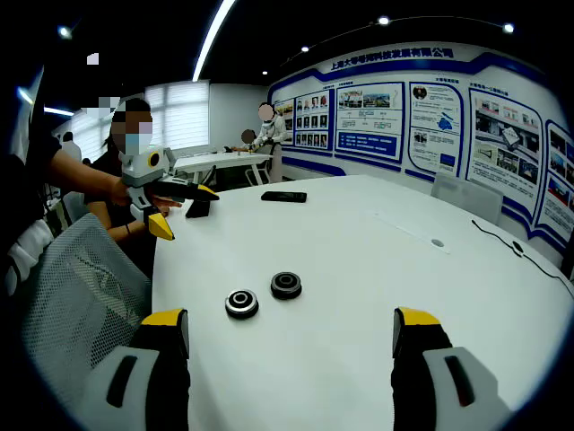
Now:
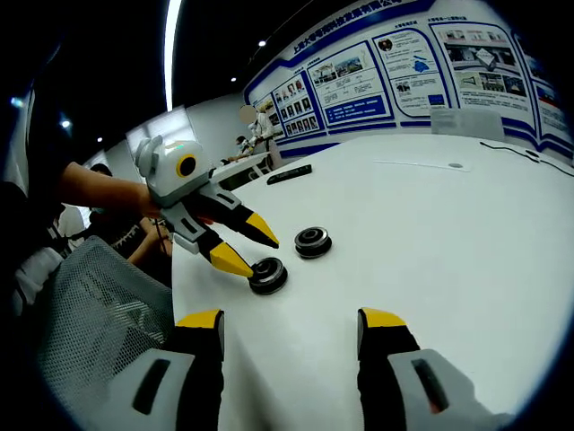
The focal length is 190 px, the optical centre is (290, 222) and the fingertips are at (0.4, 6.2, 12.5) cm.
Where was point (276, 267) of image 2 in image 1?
[251, 300]
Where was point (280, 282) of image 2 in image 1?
[251, 313]
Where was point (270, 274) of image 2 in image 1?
[245, 305]
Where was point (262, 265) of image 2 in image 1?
[240, 295]
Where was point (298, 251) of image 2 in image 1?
[271, 290]
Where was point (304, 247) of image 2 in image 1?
[278, 290]
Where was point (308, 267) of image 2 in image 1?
[277, 306]
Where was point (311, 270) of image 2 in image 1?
[279, 311]
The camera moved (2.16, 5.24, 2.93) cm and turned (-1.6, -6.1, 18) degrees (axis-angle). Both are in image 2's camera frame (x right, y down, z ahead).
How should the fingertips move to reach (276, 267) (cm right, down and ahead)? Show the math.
Match in image 1: (251, 300)
Lens distortion: too large to triangulate
Depth by eye ≈ 19.8 cm
Right of the camera = (x - centre x) * depth / focal length = (276 - 290) * 19.8 / 190 = -1.5 cm
Down from the camera = (y - centre y) * depth / focal length = (267 - 222) * 19.8 / 190 = 4.7 cm
Offset = (right, down, depth) - fingertips = (-1.5, 4.7, 19.8) - (0.4, 6.2, 12.5) = (-1.9, -1.5, 7.3) cm
If I closed now, would that point be between the fingertips? no
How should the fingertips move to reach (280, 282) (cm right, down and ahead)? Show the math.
Match in image 1: (251, 313)
Lens distortion: too large to triangulate
Depth by eye ≈ 19.1 cm
Right of the camera ≈ -1.0 cm
Down from the camera ≈ 6.2 cm
Offset = (right, down, depth) - fingertips = (-1.0, 6.2, 19.1) - (0.4, 6.2, 12.5) = (-1.4, 0.0, 6.6) cm
If I closed now, would that point be between the fingertips? no
